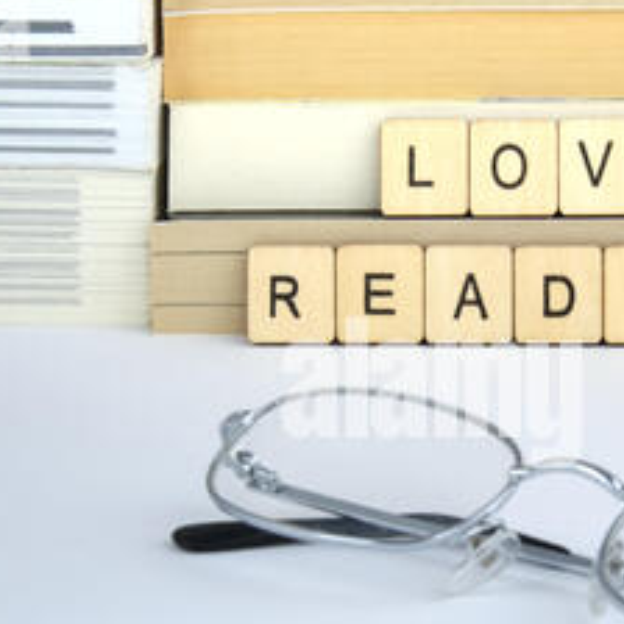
Side to side, the width of the letter tile spelling reading at 469,293 is about 0.8 inches.
From the letter tile spelling reading at 469,293 to the eyeglass frame at 608,544 it is 7.2 inches.
